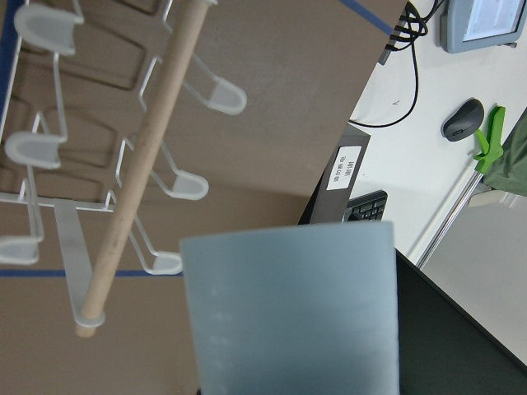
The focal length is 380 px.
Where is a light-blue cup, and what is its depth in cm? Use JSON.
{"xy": [293, 304], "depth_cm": 10.0}
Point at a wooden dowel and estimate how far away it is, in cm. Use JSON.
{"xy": [179, 49], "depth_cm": 20.1}
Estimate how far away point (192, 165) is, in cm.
44.4
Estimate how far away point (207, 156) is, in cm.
44.9
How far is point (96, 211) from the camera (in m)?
0.412
